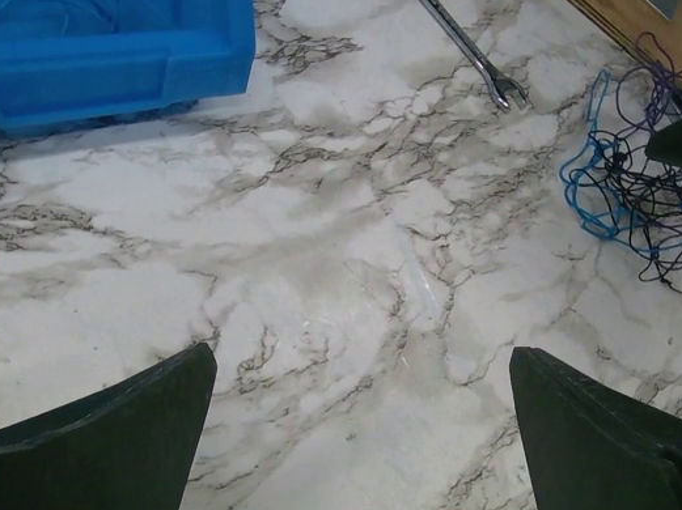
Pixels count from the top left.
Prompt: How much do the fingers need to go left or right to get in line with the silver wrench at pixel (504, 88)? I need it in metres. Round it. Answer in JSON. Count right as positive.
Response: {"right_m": 0.09}

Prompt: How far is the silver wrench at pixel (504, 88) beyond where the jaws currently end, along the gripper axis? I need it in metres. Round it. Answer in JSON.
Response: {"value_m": 0.28}

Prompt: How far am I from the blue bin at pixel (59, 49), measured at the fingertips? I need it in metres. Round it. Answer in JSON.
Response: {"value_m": 0.18}

